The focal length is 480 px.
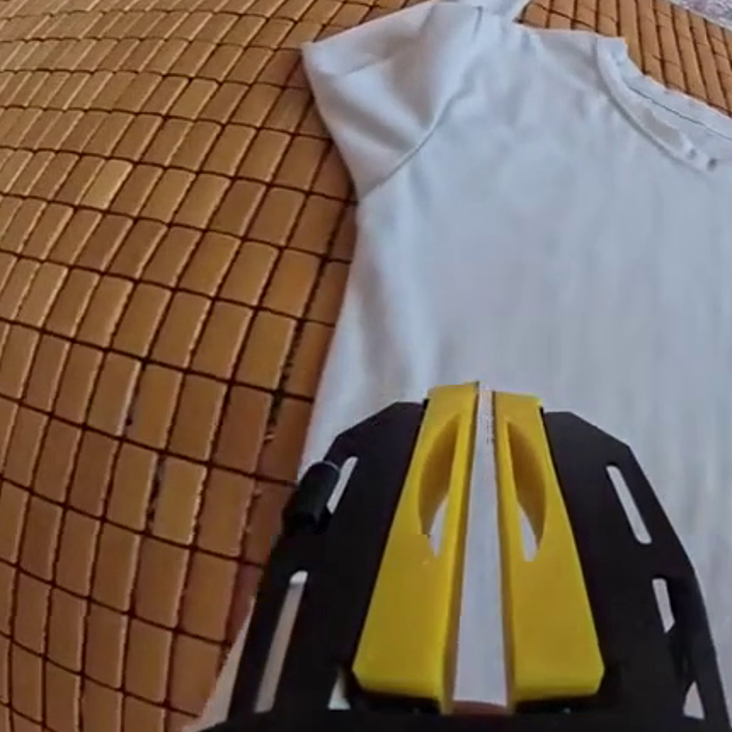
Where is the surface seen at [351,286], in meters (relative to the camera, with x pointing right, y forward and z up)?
(-0.008, 0.235, 0.038)

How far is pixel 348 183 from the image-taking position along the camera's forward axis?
0.263 meters

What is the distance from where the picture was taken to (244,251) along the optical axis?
0.247 metres

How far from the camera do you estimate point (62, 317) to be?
9.30 inches

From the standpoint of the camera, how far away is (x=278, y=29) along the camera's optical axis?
308 mm

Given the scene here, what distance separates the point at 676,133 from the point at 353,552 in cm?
36.5

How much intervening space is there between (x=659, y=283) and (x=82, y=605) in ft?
1.159

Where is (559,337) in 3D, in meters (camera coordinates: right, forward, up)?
(0.098, 0.231, 0.015)

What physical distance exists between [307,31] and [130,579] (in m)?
0.355

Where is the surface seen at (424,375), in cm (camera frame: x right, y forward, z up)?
(2.7, 22.2, -0.4)

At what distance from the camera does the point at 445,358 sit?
8.87 inches

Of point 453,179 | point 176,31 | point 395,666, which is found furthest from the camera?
point 176,31

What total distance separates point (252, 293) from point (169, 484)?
0.098m

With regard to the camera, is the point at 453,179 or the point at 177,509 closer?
the point at 177,509

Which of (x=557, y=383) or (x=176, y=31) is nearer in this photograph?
(x=557, y=383)

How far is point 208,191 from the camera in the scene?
26.0cm

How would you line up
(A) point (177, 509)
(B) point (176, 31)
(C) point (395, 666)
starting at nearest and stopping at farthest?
1. (C) point (395, 666)
2. (A) point (177, 509)
3. (B) point (176, 31)

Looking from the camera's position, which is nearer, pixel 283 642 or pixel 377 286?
pixel 283 642

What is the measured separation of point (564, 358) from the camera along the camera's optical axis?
0.228m

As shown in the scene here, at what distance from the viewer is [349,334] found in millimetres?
227

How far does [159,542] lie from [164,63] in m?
0.308

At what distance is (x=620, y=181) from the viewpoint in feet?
0.878

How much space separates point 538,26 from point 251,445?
1.250 feet
